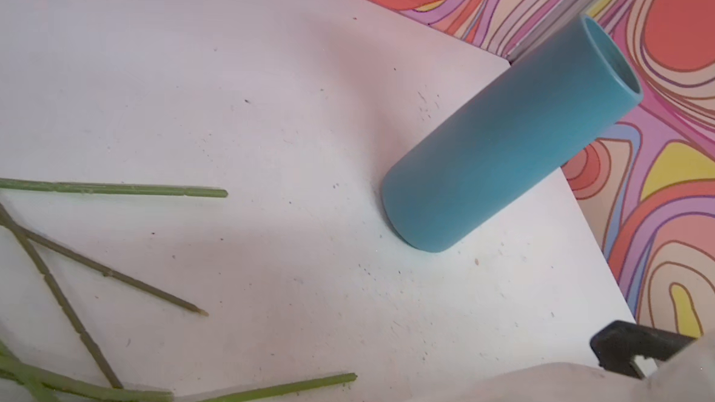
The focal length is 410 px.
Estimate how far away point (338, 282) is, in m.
0.341
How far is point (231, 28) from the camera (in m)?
0.401
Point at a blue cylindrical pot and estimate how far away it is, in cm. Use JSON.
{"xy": [570, 87], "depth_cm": 27.6}
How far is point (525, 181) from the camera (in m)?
0.327
